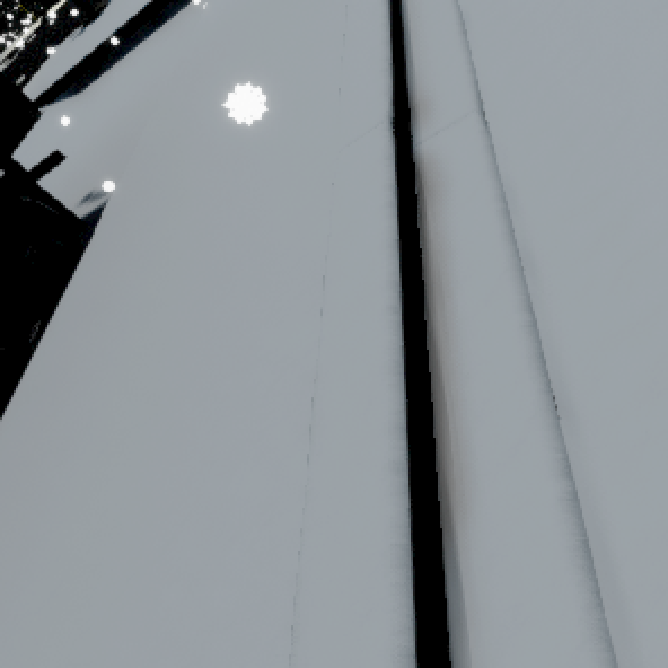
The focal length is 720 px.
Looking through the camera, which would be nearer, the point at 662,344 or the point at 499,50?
the point at 662,344

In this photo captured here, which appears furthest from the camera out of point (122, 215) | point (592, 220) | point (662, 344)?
point (122, 215)

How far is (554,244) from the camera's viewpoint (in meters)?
2.70

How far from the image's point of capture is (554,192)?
284 centimetres

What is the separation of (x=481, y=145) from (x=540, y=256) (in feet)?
2.59

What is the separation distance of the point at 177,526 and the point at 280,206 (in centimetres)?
172

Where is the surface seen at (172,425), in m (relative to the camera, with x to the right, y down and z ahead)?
(-0.68, 0.36, 3.17)

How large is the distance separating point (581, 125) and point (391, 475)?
1.79 meters

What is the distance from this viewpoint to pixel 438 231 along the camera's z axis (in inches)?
121

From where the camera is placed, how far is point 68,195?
9.25 m

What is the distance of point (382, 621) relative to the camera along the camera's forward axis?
1.90m

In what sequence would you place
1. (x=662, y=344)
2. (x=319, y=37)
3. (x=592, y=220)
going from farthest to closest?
(x=319, y=37) > (x=592, y=220) > (x=662, y=344)

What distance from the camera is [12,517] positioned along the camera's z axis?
11.8 feet

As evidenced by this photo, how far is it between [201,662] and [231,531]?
0.39 meters

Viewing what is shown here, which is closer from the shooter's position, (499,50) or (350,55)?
(499,50)

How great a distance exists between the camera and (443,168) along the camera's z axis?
335cm

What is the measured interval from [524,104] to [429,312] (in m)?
1.29

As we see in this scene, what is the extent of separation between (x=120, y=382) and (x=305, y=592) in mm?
1975

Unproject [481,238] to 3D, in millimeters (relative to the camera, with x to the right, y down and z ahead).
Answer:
(593, -396, 2849)

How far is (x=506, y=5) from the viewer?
13.4 ft

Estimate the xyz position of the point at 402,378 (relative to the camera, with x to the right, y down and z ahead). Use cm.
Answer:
(23, 13, 240)

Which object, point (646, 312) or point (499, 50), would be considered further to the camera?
point (499, 50)

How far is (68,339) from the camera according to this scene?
15.0 feet
